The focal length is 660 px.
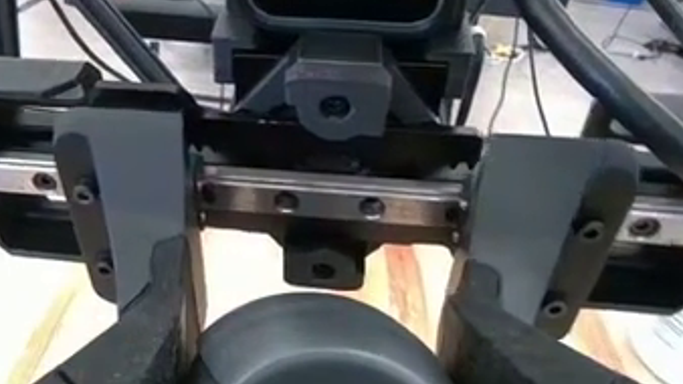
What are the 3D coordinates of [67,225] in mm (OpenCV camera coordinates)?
(-74, 9, 169)

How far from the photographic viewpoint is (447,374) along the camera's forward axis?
0.094 m

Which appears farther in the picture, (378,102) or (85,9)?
(85,9)

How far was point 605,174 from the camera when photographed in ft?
0.432

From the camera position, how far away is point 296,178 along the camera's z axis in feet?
0.493

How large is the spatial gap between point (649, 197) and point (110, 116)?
0.384 ft

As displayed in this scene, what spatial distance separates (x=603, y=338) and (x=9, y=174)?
465mm

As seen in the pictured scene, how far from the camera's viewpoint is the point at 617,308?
6.74 inches

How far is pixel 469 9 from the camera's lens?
15.8cm

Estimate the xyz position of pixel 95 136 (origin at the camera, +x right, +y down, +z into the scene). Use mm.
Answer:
(-51, -12, 131)

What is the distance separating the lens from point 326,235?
6.42 inches

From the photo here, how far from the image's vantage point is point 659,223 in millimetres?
154

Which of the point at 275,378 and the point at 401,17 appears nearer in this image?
the point at 275,378

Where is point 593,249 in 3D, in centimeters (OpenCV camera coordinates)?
(5.0, 1.2, 14.0)

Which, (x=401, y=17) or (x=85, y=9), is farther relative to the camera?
(x=85, y=9)

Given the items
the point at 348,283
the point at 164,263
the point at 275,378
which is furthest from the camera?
the point at 348,283

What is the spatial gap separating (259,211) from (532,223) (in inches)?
2.37

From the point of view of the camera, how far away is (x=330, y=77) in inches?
5.42

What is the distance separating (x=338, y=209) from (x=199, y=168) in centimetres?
3.3

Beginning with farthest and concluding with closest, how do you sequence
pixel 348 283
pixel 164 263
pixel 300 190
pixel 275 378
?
1. pixel 348 283
2. pixel 300 190
3. pixel 164 263
4. pixel 275 378

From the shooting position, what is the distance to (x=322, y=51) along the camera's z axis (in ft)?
0.476

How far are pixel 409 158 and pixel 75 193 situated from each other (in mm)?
74

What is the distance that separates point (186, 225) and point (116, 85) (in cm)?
3.6
